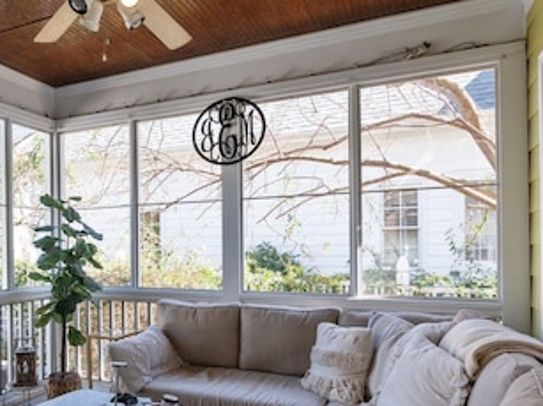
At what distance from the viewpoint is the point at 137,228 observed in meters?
4.38

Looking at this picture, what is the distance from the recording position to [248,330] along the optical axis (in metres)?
3.51

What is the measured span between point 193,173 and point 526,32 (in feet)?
8.11

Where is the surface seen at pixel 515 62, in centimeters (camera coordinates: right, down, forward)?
(148, -87, 362)

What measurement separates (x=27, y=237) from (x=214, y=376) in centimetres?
225

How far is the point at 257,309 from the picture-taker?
359cm

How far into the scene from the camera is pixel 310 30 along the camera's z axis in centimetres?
395

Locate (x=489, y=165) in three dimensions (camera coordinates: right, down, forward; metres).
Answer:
(1.37, -0.22, 3.65)

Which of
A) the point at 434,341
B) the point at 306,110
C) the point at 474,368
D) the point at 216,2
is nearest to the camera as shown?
the point at 474,368

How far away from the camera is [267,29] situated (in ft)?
12.6

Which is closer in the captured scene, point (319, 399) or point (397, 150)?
point (319, 399)

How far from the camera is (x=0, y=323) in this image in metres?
3.79

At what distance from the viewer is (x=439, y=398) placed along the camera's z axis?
2275mm

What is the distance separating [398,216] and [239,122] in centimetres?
143

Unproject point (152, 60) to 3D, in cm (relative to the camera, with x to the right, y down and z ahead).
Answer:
(-105, -122, 422)

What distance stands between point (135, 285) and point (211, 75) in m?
1.98

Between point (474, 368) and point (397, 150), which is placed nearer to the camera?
point (474, 368)

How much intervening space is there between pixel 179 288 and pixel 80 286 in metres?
0.88

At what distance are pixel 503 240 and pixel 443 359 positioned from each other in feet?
4.65

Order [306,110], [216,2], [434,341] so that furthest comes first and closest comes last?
[306,110], [216,2], [434,341]

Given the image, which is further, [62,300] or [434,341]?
[62,300]

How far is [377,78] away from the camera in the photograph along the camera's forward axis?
3.84 metres

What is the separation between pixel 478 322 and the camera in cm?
270
